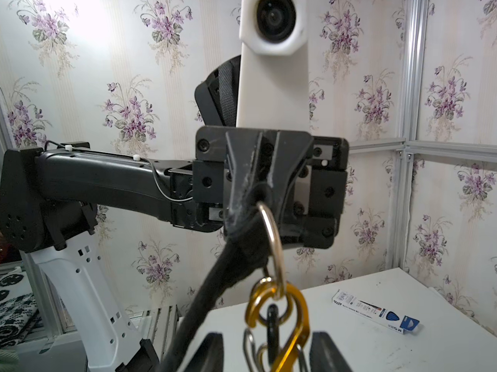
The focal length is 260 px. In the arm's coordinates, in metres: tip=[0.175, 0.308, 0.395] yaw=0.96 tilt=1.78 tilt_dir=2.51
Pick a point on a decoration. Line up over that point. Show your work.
Decoration: at (277, 328)
Where the gripper would land: (263, 345)
Gap right in the image ~ 0.006 m
Gap up in the image ~ 0.005 m
Image right, in the arm's axes = (cos(yaw), sin(yaw)) = (cos(0.96), sin(0.96)) = (0.574, 0.819)
Image up, in the arm's axes = (-sin(yaw), cos(yaw)) = (-0.819, 0.574)
Move = gap right * image right + gap up * image up = 0.006 * (0.574, 0.819) + 0.005 * (-0.819, 0.574) = (-0.001, 0.008) m
Target = tip + move = (0.175, 0.308) + (-0.001, 0.008) = (0.174, 0.316) m
Distance to move = sqrt((-0.001)**2 + 0.008**2) = 0.008 m
Lined up to begin with (within 0.02 m)? 0.008 < 0.02, so yes
